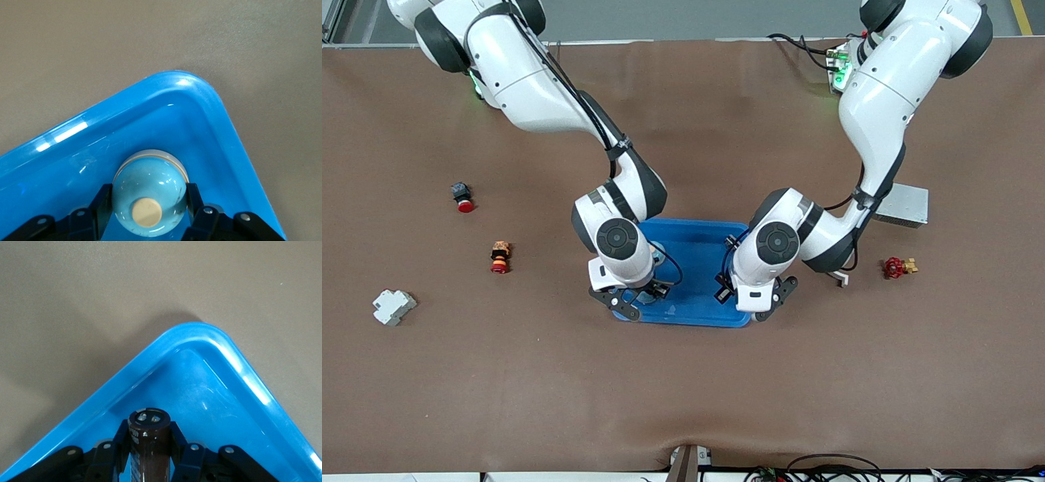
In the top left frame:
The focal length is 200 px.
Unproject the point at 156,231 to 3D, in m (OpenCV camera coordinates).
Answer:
(-0.004, 0.076, 0.133)

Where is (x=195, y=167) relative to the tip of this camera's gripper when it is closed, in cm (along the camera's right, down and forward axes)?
(3.9, -2.0, 0.4)

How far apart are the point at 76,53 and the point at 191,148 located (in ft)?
0.407

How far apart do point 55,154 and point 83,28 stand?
10.5 cm

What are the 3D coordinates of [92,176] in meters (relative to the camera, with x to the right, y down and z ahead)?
(-0.061, 0.049, 0.171)

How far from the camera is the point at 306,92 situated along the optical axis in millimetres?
162

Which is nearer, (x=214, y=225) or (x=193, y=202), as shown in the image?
(x=214, y=225)

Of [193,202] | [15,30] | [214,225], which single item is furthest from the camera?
[15,30]

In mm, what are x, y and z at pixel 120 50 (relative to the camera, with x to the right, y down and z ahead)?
(-34, -58, 160)

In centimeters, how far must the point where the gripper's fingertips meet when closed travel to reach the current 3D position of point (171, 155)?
3.6

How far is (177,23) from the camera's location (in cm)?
15.6

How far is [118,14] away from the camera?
15.6cm

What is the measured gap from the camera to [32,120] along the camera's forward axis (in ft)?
0.552

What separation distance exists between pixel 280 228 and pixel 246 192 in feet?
0.121

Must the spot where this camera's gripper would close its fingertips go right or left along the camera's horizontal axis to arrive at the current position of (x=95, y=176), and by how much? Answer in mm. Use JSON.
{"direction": "left", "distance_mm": 48}

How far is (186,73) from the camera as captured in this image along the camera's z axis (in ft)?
0.413

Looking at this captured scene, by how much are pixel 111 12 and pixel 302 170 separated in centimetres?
21.1

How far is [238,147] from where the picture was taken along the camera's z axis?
13.1cm

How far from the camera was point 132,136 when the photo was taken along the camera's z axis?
0.543 feet

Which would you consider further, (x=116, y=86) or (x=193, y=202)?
(x=116, y=86)

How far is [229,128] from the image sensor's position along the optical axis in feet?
0.426

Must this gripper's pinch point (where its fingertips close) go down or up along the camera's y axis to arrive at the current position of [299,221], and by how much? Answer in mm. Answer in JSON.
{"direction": "down", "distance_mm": 32}

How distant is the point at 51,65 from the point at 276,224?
21.5 cm

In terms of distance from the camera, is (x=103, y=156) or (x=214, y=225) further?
(x=103, y=156)

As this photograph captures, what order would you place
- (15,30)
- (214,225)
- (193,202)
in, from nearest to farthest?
(214,225), (193,202), (15,30)

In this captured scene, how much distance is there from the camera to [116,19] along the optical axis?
15.7 centimetres
